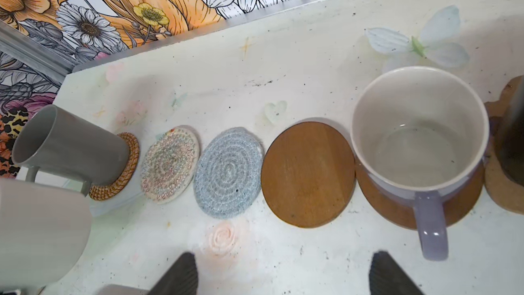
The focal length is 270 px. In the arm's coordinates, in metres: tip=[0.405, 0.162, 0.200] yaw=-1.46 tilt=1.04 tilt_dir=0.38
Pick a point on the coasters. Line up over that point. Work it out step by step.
Coasters: at (227, 177)
Where the gripper would land: (367, 273)
Offset right in the image ≈ -0.156 m
Offset up in the image ≈ 0.099 m
Image right, in the arm's axes = (cos(yaw), sin(yaw)) = (cos(-1.46), sin(-1.46)) = (0.111, -0.994)
Image up, in the arm's axes = (-sin(yaw), cos(yaw)) = (0.994, 0.111)
Move = offset right × image right + offset up × image up = -0.156 × (0.111, -0.994) + 0.099 × (0.994, 0.111) = (0.081, 0.166) m
Target = tip + move = (0.405, 0.162) + (0.081, 0.166) = (0.486, 0.328) m
Length of the move = √(0.081² + 0.166²) = 0.185 m
Lined up to begin with (within 0.02 m)? 0.185 ≥ 0.02, so no
